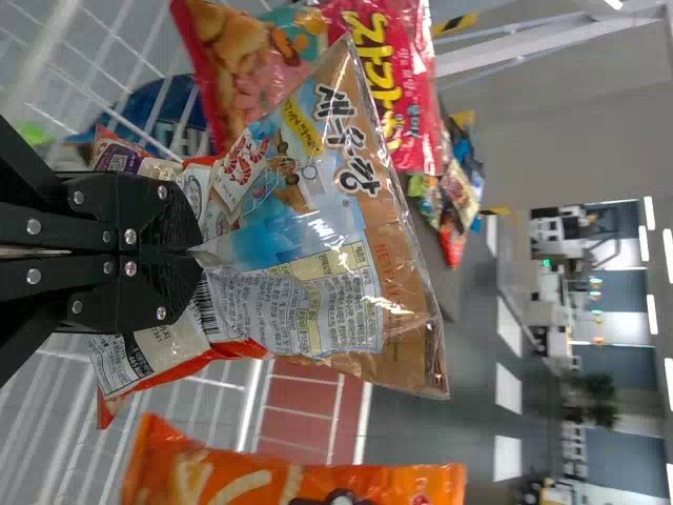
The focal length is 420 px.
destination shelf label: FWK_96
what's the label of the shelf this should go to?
FWK_96
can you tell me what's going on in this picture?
a black gripper is holding a snack bag with korean writing over a white wire rack, with other colourful snack packages around and a big indoor room turned sideways in the background.
What distance is there between the point at pixel (321, 247) and point (177, 354)? [cm] Return JSON.
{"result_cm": 6.8}
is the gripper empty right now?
no, it's holding something
For this image, determine the depth of the point at pixel (321, 247). [cm] Return JSON.
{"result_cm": 13.3}
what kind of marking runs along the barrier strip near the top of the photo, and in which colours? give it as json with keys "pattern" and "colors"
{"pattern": "diagonal stripes", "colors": ["black", "yellow"]}
